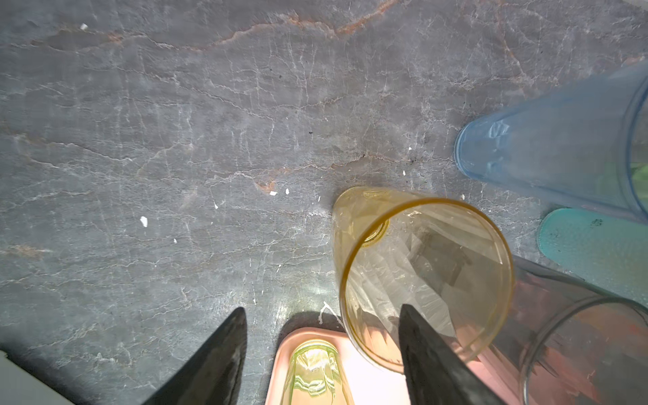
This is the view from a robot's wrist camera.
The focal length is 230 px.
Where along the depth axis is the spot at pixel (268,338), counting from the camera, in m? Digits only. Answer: 0.252
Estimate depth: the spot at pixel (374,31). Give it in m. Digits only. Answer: 0.219
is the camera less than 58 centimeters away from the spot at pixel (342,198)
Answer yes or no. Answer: yes
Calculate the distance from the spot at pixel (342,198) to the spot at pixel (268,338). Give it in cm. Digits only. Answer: 16.8
